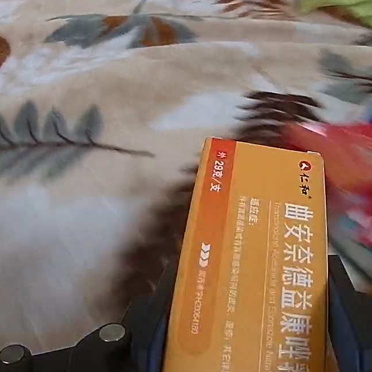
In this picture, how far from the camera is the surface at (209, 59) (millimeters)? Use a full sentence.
The surface at (209, 59) has a depth from the camera of 264 millimeters.
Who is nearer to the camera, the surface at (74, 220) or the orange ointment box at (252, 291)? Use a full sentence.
Of the orange ointment box at (252, 291) and the surface at (74, 220), the one nearer the lens is the orange ointment box at (252, 291).
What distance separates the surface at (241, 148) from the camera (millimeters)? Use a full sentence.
The range from the camera to the surface at (241, 148) is 127 millimeters.
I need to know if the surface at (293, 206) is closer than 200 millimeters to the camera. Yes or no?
yes
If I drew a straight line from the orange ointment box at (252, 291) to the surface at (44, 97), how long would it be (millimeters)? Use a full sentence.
From the orange ointment box at (252, 291) to the surface at (44, 97) it is 184 millimeters.
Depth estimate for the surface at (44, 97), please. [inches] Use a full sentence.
The z-distance from the camera to the surface at (44, 97) is 8.4 inches.
